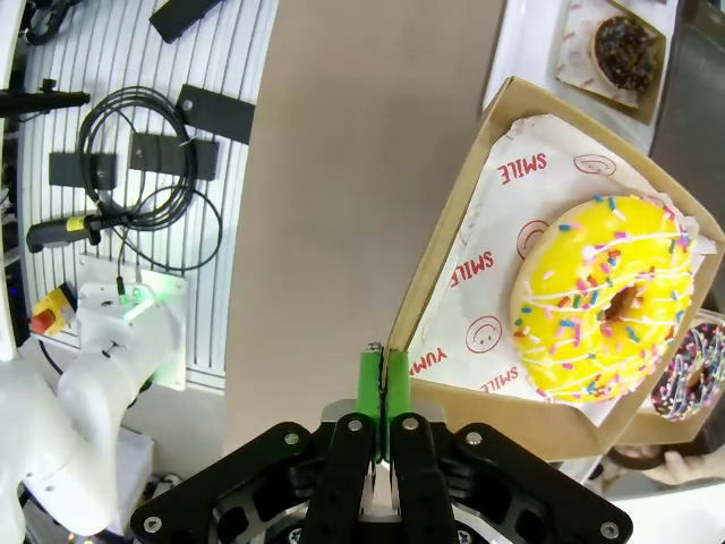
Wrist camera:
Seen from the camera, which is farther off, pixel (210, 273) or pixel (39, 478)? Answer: My answer is pixel (210, 273).
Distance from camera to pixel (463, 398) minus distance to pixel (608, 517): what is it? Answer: 108 millimeters more distance.
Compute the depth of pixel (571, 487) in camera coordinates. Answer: 78 millimeters.
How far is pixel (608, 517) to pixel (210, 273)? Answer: About 663 millimeters, straight-line.
